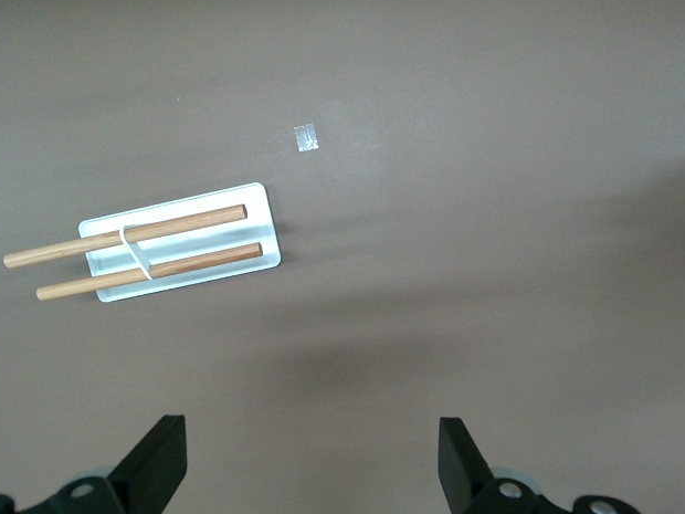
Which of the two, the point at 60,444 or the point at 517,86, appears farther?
the point at 60,444

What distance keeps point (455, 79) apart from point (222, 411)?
514 millimetres

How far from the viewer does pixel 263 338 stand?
0.551 metres

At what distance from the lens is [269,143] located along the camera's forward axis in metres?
0.524

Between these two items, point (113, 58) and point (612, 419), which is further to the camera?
point (612, 419)

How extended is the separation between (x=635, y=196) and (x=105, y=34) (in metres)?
0.674

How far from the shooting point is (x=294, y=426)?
1.849 ft

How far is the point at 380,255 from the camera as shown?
0.538 meters

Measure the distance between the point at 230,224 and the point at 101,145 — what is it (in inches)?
7.32

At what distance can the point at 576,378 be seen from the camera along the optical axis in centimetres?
55.3

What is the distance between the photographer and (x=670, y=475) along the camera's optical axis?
0.568m

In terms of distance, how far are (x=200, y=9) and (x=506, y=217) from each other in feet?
1.461

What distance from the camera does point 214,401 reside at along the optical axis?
0.561 metres

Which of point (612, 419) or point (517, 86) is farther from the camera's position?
point (612, 419)

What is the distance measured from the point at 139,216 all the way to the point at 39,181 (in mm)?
134

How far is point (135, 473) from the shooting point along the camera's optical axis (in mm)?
113

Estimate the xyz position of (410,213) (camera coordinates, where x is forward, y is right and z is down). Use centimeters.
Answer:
(53.2, 8.4, -5.3)

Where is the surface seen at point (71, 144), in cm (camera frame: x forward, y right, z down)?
(52.5, -33.5, -13.9)

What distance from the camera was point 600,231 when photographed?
1.746 ft

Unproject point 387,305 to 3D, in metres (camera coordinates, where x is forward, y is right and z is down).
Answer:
(0.545, 0.057, 0.062)

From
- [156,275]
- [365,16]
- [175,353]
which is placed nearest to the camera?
[156,275]

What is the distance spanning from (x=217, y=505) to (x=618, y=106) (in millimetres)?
730

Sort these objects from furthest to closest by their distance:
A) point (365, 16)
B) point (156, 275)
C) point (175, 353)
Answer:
point (175, 353) → point (365, 16) → point (156, 275)
